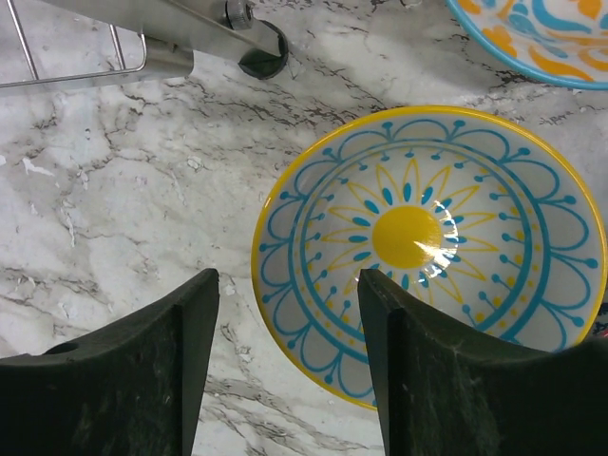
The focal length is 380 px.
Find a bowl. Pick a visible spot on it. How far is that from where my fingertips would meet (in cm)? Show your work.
Where the fingertips would meet: at (288, 275), depth ≈ 14.9 cm
Bowl: at (448, 199), depth ≈ 16.5 cm
Forward = object depth − fingertip depth = 16.5 − 14.9 = 1.6 cm
Right of the fingertips ≈ 7.0 cm
Down from the fingertips ≈ -3.2 cm
Straight-line distance = √(forward² + right² + down²) = √(1.6² + 7.0² + (-3.2)²) = 7.9 cm
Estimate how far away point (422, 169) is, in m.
0.160
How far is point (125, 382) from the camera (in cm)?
7.0
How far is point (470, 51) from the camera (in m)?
0.155
